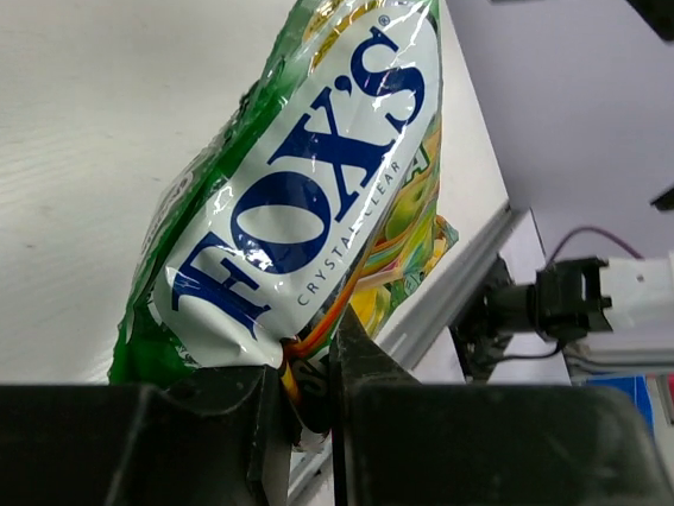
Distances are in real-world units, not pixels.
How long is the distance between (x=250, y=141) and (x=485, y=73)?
0.75m

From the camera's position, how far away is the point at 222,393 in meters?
0.07

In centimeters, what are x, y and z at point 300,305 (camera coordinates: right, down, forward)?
(-0.8, 1.1, 9.5)

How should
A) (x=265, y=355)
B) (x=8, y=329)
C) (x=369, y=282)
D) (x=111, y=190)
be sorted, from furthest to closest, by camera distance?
(x=111, y=190)
(x=8, y=329)
(x=369, y=282)
(x=265, y=355)

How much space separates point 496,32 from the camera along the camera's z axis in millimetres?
718

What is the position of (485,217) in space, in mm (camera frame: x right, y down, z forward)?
(212, -50, 668)

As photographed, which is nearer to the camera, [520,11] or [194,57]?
[194,57]

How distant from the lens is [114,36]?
27.5cm

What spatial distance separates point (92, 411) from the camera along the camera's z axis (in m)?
0.03

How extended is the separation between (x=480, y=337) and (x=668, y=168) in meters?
0.40

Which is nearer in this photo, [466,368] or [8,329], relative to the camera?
[8,329]

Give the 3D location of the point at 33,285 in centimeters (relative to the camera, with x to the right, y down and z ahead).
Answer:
(-14.6, 1.6, 22.1)

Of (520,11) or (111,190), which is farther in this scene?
(520,11)

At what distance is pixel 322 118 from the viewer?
3.84 inches

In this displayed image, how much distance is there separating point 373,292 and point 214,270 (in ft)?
0.22

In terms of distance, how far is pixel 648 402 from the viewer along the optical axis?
99.1cm

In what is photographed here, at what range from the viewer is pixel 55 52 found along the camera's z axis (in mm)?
247

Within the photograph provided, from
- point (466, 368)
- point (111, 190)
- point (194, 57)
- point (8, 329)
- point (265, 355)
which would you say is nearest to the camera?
point (265, 355)

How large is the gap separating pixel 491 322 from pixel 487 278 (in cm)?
6.6

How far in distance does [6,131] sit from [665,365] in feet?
2.93

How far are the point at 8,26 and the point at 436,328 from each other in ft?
1.41

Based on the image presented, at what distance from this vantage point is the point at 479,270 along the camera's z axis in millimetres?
607

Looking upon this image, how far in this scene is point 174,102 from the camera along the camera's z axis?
29.9 cm
